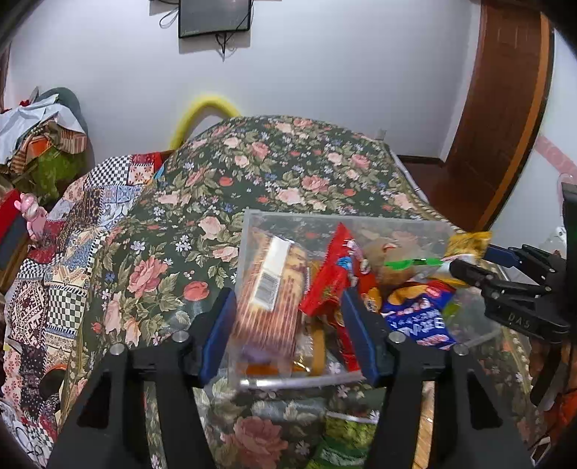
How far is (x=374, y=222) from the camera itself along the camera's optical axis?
0.768 feet

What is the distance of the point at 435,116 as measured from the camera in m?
1.54

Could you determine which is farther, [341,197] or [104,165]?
[104,165]

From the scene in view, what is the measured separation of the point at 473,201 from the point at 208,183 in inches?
83.82

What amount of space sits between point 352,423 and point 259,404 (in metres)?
0.09

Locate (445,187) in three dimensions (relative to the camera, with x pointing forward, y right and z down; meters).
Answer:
(1.659, 1.392, -0.415)

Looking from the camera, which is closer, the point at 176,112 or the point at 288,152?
the point at 288,152

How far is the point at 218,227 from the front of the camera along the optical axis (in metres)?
0.33

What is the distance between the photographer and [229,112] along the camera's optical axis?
124.4cm

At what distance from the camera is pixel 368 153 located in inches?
22.97

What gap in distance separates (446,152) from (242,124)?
215.0 cm

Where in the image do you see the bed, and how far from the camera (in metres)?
(289, 172), 0.500 metres

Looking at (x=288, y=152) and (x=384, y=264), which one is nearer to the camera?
(x=384, y=264)

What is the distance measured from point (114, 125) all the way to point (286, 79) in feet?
3.78

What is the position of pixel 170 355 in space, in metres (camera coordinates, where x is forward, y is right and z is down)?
(0.063, -0.041, 0.042)

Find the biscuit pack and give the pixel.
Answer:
(271, 291)

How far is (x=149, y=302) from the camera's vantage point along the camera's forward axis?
0.697 ft

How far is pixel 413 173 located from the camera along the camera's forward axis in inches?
68.57

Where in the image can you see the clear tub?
[249,232]

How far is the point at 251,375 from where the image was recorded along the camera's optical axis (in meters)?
0.12
